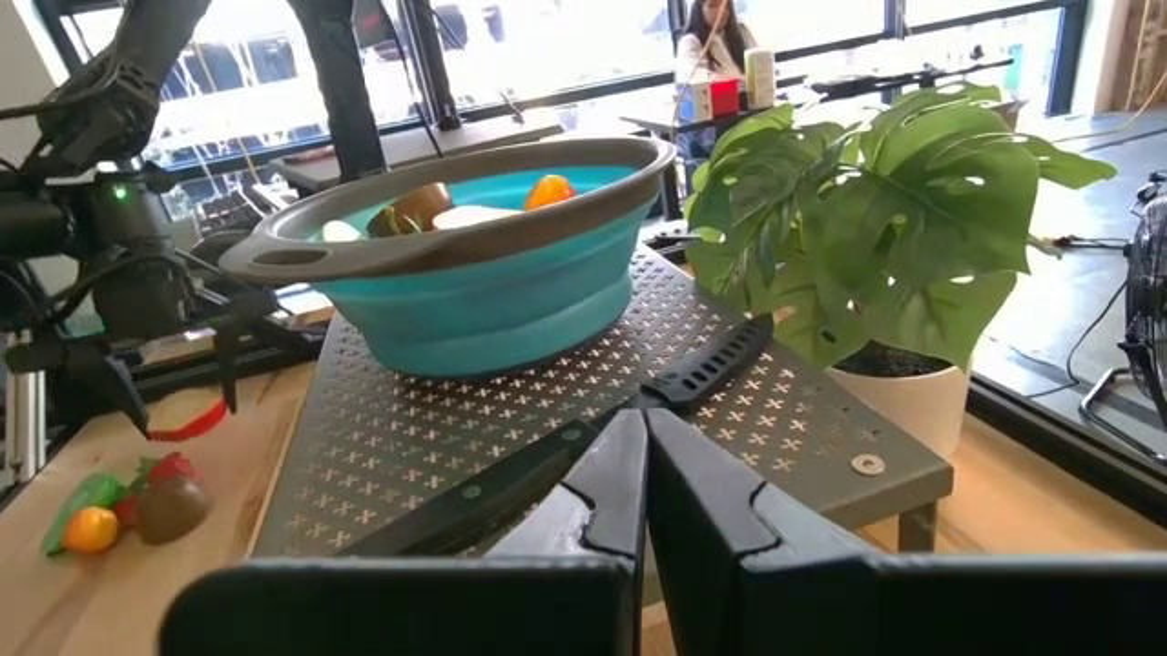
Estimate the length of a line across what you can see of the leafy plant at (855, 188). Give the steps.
True size ≈ 15.1 cm
Endpoints: (754, 116), (1006, 296)
Apparent size = √((1006 - 754)² + (296 - 116)²) = 310 px
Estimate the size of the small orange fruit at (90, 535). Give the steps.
True size ≈ 3.1 cm
Endpoints: (90, 507), (90, 553)
Apparent size = 553 - 507 = 46 px
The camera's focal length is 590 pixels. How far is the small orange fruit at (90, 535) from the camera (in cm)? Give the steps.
Distance = focal length × true size / apparent size = 590 × 3.1 / 46 = 39.8 cm
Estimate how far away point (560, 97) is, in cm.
343.8
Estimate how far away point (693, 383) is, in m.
0.231
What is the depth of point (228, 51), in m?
3.000
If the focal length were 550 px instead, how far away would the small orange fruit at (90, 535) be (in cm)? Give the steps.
Distance = focal length × true size / apparent size = 550 × 3.1 / 46 = 37.1 cm
